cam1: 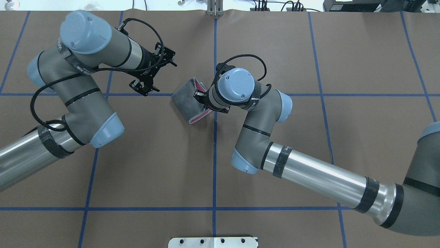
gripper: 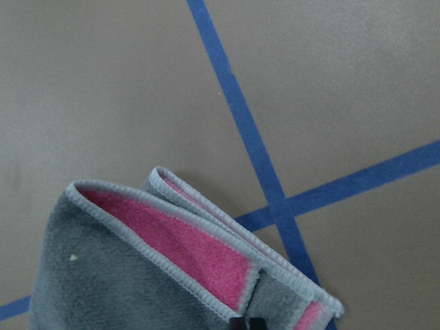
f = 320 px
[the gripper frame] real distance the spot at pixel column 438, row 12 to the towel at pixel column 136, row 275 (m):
0.193
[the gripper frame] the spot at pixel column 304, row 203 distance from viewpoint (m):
0.160
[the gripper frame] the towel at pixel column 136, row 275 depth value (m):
0.158
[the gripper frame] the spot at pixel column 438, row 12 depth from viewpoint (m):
0.149
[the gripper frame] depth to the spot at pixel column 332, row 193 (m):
0.156
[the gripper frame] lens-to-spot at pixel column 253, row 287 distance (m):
0.153
